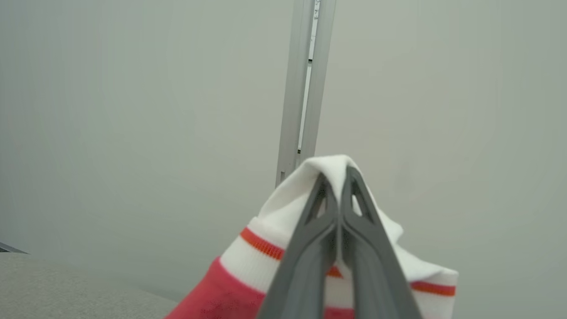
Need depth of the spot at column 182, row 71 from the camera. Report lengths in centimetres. 71.4 cm
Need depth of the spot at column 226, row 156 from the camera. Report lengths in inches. 28.1 in
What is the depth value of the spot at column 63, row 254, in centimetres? 97.2 cm
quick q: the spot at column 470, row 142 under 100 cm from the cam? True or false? true
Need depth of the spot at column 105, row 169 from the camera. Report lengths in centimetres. 85.1 cm
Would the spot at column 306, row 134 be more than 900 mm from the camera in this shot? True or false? false
